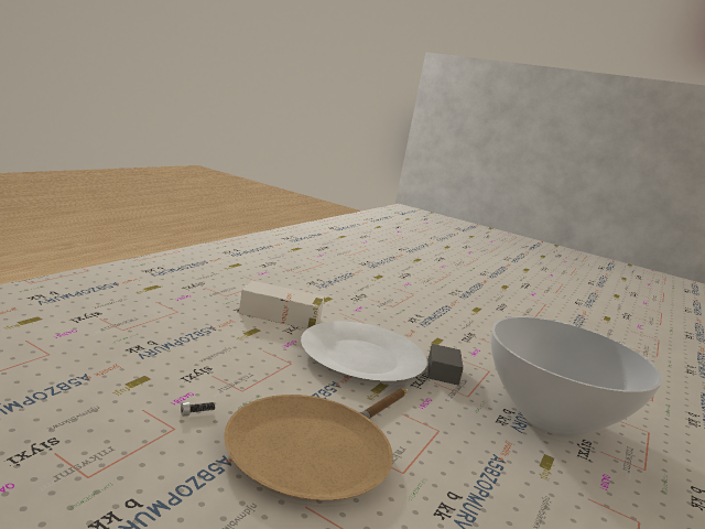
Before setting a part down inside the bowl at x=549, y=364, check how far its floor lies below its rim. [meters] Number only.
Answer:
0.08
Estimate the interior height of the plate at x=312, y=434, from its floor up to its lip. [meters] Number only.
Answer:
0.01
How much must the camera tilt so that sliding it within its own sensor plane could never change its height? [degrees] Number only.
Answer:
73
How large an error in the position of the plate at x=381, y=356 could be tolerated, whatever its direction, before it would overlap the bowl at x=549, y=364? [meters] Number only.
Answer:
0.08
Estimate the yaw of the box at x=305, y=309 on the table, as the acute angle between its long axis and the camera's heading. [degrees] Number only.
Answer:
85
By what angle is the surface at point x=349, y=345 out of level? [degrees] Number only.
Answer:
1
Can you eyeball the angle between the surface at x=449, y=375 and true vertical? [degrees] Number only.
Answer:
0
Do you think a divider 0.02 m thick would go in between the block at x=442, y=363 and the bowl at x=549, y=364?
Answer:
yes
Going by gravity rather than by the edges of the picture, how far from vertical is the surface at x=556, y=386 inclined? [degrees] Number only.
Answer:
12
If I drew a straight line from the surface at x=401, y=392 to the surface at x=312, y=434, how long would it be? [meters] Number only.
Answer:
0.14
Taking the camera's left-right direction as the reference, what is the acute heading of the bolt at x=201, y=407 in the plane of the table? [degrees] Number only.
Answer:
29
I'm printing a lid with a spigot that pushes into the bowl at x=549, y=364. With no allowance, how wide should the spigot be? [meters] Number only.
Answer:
0.17
